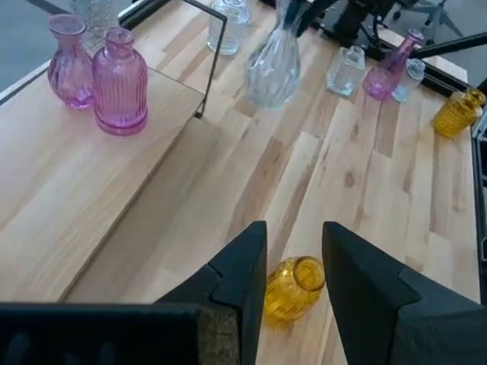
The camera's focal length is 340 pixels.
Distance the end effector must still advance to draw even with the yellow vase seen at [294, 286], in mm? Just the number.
186
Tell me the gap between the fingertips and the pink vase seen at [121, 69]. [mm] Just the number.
347
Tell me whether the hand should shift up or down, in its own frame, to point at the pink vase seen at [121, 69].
up
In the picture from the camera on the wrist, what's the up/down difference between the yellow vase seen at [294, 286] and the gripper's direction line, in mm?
162 down
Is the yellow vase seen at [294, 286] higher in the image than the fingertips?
no
